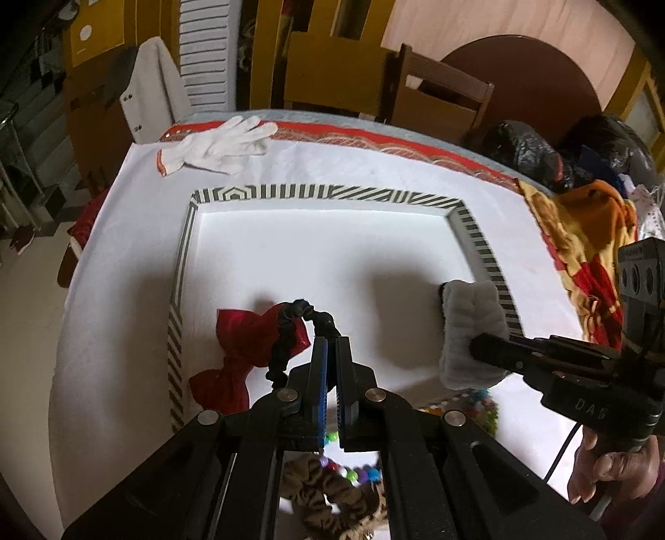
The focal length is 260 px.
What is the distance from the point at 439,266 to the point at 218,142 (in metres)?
0.35

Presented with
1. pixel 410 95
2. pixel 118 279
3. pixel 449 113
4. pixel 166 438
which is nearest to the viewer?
pixel 166 438

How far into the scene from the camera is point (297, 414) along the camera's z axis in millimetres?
73

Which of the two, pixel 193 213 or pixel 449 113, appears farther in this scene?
pixel 449 113

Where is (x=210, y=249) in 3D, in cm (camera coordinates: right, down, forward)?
(-12.2, -2.9, 23.3)

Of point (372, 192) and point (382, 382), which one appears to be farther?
point (372, 192)

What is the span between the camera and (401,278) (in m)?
0.26

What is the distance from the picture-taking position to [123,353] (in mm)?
166

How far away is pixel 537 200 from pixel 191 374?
0.71m

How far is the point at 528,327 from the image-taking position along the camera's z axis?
0.27 metres

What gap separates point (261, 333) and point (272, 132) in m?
0.33

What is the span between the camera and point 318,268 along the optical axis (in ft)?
0.81

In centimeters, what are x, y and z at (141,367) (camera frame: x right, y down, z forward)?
(-16.6, 7.7, 16.6)

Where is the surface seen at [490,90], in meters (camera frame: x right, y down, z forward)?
(0.573, -0.688, 0.606)

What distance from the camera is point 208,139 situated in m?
0.31

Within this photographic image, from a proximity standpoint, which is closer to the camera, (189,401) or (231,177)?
(189,401)

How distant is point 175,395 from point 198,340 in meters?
0.06

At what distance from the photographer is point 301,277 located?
0.24 meters

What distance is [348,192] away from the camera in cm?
27.0

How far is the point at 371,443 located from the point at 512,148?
91.6cm

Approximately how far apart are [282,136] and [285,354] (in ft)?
1.16

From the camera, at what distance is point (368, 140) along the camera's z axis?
0.40 m

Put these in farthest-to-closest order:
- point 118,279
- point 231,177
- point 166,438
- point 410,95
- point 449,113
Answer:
point 449,113
point 410,95
point 231,177
point 118,279
point 166,438
